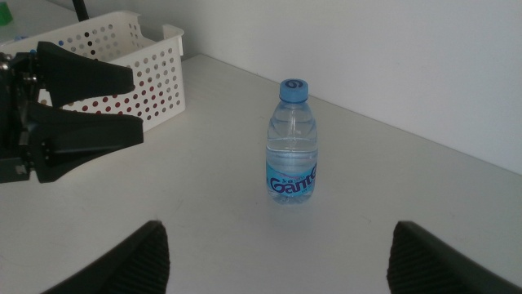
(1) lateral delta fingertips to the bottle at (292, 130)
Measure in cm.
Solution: 3.0 centimetres right
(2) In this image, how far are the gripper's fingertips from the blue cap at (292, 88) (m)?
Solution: 0.303 metres
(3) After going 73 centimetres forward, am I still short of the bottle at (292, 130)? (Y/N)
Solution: N
